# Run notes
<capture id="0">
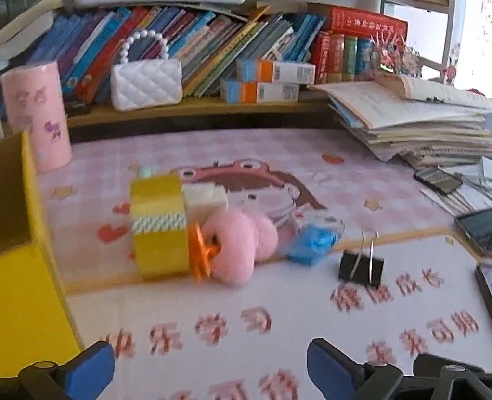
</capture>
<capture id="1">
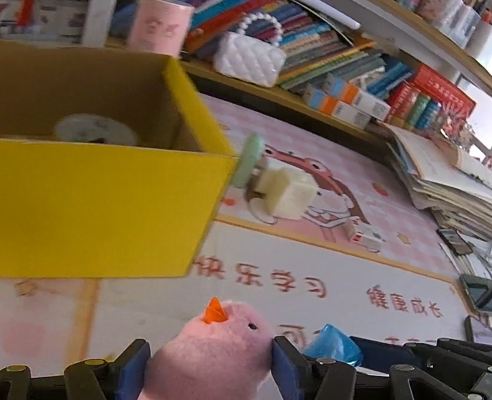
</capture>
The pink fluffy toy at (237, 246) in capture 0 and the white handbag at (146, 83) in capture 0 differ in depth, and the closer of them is the pink fluffy toy.
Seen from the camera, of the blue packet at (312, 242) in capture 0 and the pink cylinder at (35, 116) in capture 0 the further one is the pink cylinder.
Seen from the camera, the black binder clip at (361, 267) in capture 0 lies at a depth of 320 millimeters.
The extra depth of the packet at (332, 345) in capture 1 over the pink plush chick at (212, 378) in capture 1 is 84 millimeters.
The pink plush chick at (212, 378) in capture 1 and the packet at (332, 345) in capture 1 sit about 109 millimeters from each other.
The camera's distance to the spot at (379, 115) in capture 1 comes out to 740 millimeters.
